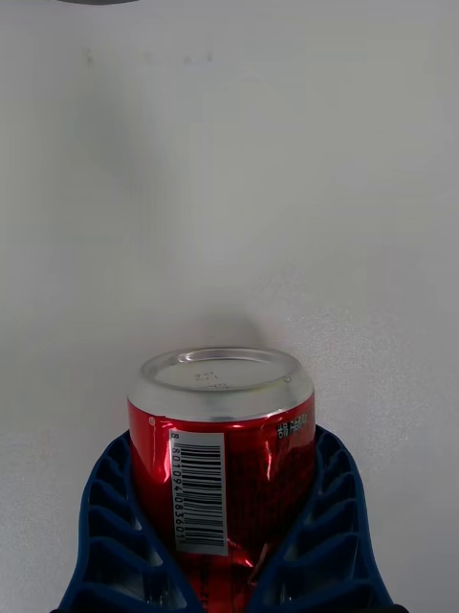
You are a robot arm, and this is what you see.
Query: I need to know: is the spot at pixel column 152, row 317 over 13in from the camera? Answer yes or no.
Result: no
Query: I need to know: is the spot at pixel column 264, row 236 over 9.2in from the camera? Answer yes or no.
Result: no
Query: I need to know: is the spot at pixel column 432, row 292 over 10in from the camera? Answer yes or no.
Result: no
